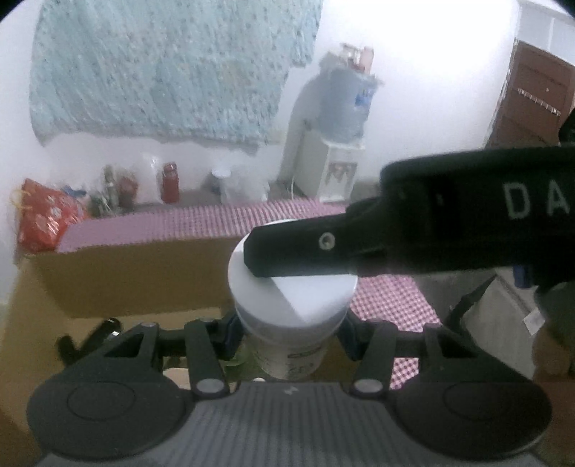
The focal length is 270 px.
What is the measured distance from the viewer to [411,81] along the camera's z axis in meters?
1.33

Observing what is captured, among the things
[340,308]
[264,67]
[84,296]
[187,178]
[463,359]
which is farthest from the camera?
[187,178]

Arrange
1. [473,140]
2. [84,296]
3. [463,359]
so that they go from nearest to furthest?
[463,359]
[84,296]
[473,140]

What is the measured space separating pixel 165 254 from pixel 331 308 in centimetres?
23.5

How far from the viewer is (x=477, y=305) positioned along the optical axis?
1.921 ft

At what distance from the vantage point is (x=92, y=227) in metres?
0.40

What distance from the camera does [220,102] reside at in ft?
3.72

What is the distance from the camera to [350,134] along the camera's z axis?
4.217ft

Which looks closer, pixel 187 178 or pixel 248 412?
pixel 248 412

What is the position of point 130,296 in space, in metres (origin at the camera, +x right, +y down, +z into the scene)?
(-0.199, 0.062, 0.286)

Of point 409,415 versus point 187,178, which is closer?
point 409,415

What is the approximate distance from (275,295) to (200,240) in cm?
20.3

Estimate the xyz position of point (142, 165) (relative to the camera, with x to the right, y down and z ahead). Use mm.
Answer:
(-766, -426, 1182)

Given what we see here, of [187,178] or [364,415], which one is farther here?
[187,178]

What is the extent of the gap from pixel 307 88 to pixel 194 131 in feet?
2.04

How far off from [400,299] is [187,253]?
31.8 cm

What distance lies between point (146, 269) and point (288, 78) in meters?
1.26

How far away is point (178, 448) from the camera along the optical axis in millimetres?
37

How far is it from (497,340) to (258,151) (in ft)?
4.53

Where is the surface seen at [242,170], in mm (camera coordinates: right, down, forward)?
(-265, -432, 1442)

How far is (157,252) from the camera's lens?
0.27m

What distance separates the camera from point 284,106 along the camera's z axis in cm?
126.5

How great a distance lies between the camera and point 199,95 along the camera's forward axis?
1.07 meters
